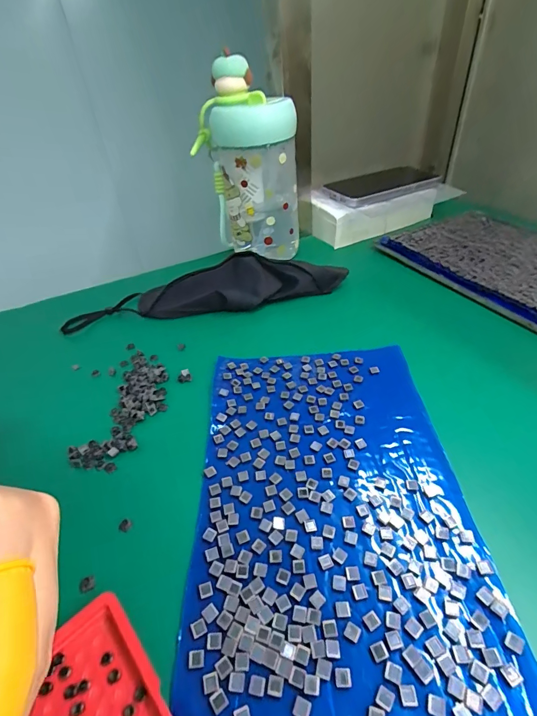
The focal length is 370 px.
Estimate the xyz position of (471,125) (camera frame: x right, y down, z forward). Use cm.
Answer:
(27.7, -31.7, 50.1)

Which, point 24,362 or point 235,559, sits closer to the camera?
point 235,559

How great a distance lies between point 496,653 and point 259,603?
3.99 inches

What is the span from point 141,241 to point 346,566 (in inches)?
23.76

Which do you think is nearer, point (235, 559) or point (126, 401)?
point (235, 559)

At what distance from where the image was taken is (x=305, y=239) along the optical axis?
0.49 meters

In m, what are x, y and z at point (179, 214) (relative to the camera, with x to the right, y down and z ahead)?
(-0.136, -0.219, 0.562)

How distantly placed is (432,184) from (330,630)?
51.3 centimetres

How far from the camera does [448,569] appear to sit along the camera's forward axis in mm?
178

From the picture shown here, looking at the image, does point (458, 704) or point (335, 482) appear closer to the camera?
point (458, 704)

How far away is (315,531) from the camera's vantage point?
197 mm

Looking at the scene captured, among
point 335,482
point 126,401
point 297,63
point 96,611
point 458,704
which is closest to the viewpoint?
point 458,704

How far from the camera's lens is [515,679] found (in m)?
0.15

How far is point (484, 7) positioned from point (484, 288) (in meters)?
0.36

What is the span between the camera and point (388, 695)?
0.15 metres

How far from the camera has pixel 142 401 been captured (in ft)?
0.90

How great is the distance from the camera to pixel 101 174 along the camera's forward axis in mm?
474

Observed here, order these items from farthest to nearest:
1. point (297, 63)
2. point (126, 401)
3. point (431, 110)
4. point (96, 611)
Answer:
point (431, 110), point (297, 63), point (126, 401), point (96, 611)

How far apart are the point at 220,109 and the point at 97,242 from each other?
15.01 inches

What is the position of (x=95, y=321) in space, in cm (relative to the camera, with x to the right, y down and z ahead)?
(-17.6, -3.7, 37.4)

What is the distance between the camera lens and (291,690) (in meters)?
0.15

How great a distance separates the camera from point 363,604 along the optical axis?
0.559 ft

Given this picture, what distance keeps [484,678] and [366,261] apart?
15.27 inches
